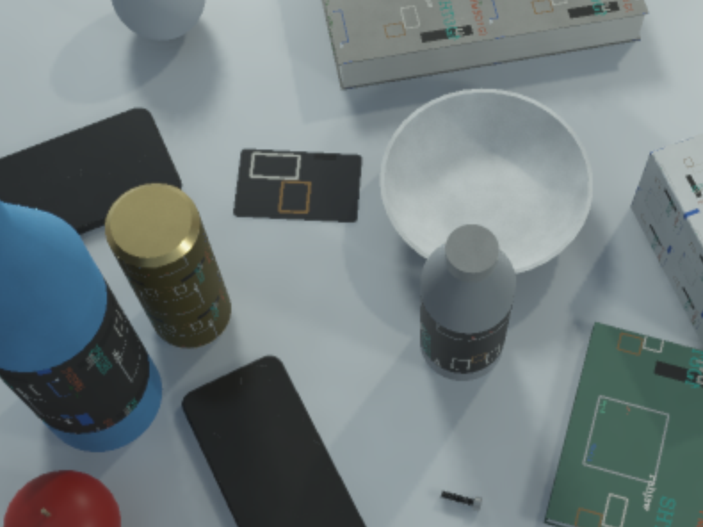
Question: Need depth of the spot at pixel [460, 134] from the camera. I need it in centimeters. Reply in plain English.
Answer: The depth is 83 cm.

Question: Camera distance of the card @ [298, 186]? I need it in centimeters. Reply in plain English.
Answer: 83 cm from the camera.

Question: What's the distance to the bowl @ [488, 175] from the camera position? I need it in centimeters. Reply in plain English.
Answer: 82 cm, roughly.

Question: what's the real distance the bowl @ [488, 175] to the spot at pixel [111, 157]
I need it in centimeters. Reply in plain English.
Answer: approx 26 cm

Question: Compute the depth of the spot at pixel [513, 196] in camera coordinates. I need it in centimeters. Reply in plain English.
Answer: That's 81 cm.

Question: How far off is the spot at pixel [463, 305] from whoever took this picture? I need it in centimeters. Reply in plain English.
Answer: 66 cm or so.

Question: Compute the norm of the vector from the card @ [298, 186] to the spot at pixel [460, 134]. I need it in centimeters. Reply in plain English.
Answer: approx 12 cm

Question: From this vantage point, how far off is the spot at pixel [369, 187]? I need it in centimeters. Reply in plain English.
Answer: 82 cm from the camera.

